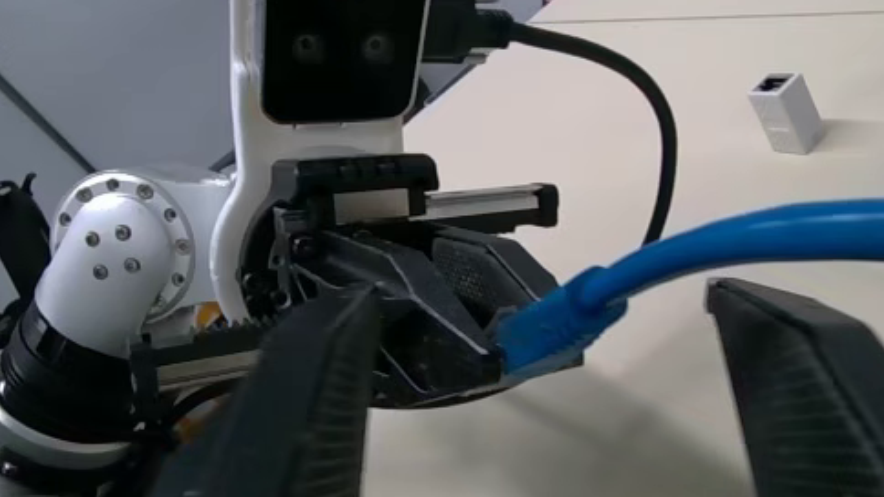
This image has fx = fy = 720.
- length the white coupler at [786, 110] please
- 39 mm
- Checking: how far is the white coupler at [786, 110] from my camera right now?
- 310 mm
